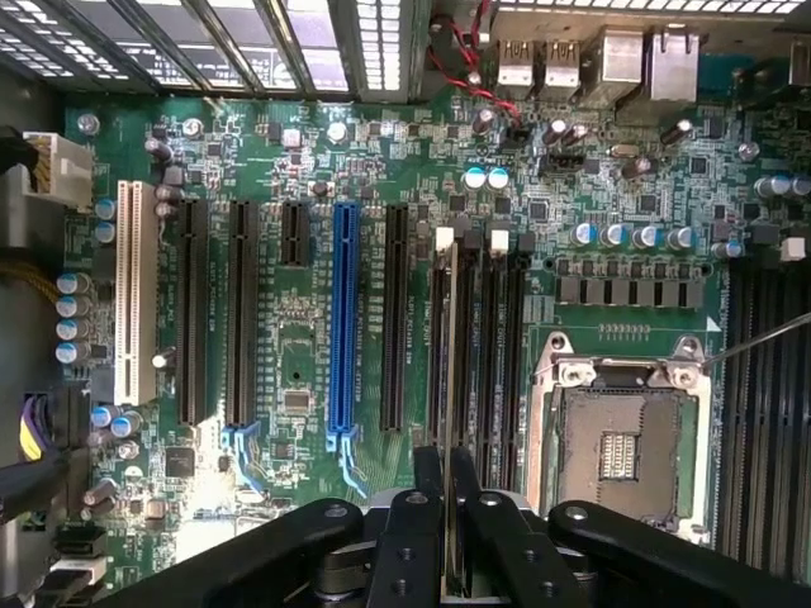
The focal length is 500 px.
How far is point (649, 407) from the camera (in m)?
0.206
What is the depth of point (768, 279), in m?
0.201
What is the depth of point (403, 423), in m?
0.207
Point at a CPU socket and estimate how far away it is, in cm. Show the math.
Position in the image: (621, 437)
Edge pixels: (528, 434), (709, 439)
Size in the image = sqrt((709 - 528)**2 + (439 - 434)**2) = 181 px
Actual size ~ 7.7 cm
Depth = focal length * actual size / size in the image = 500 * 7.7 / 181 = 21.3 cm
